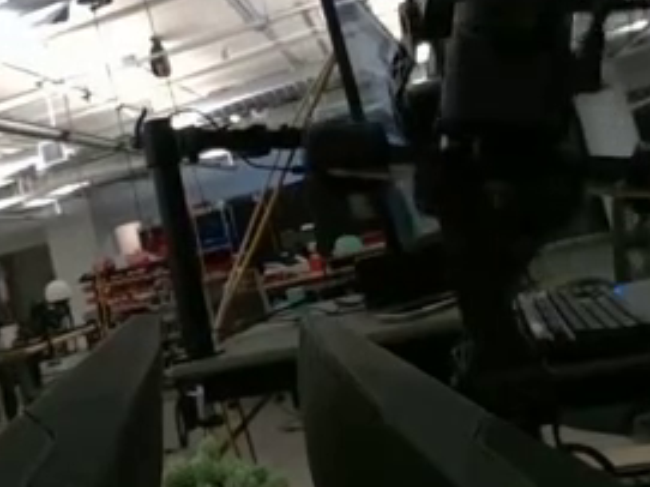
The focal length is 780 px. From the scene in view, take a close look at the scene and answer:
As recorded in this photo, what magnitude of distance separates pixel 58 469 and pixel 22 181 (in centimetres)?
542.0

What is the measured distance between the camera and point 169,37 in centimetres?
517.5

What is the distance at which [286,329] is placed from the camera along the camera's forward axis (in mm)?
1366

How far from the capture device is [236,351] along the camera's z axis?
127.2 centimetres

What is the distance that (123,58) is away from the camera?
16.815 ft

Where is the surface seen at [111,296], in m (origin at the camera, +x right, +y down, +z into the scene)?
(-1.375, 0.344, 4.869)

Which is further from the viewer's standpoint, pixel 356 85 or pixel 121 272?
pixel 121 272

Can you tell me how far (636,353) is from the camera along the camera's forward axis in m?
1.081

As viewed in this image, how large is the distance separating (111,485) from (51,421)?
0.011m

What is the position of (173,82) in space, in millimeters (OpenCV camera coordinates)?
(-1050, -1116, 5277)

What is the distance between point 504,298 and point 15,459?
352 millimetres

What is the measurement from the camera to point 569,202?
38.2 centimetres

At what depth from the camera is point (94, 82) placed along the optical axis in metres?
5.110

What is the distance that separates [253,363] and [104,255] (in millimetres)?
4073

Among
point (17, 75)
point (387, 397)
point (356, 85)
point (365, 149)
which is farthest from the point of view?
point (17, 75)

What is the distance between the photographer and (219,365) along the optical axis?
121.9 centimetres

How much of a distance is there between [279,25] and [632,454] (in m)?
4.955

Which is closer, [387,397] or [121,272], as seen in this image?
[387,397]

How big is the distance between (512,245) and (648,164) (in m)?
0.067

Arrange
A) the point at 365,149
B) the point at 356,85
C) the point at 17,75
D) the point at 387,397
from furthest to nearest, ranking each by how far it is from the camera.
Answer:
the point at 17,75 > the point at 356,85 > the point at 365,149 > the point at 387,397

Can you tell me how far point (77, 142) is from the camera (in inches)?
201.93

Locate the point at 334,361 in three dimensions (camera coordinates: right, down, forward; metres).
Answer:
(0.001, 0.013, 0.091)
